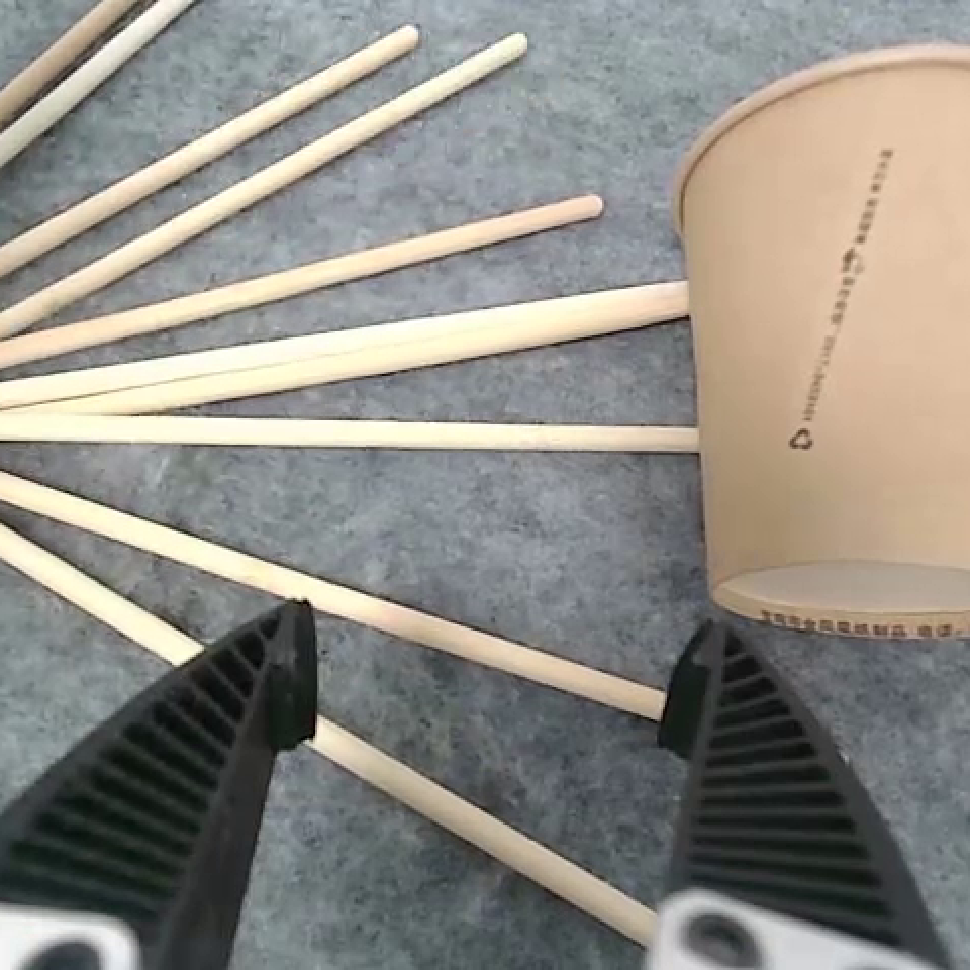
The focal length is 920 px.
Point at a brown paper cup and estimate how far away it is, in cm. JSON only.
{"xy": [843, 203], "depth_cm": 14.4}
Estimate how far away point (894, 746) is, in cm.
16.8
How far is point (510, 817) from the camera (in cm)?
16.2
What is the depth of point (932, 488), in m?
0.128
